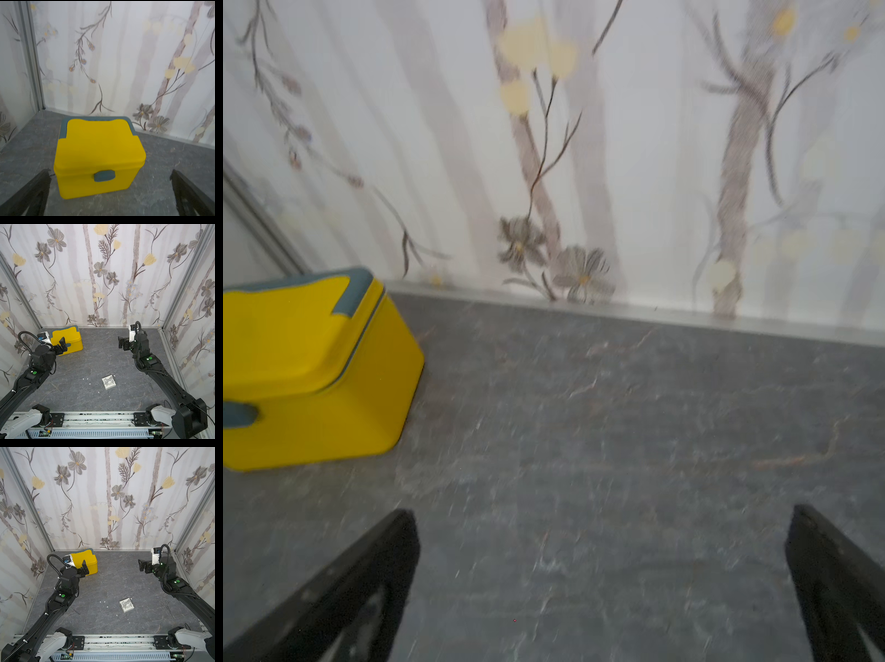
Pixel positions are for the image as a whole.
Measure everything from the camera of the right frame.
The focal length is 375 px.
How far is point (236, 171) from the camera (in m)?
0.610
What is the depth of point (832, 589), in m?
0.078
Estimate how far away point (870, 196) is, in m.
0.392
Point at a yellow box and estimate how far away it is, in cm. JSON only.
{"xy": [277, 367], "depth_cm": 35.3}
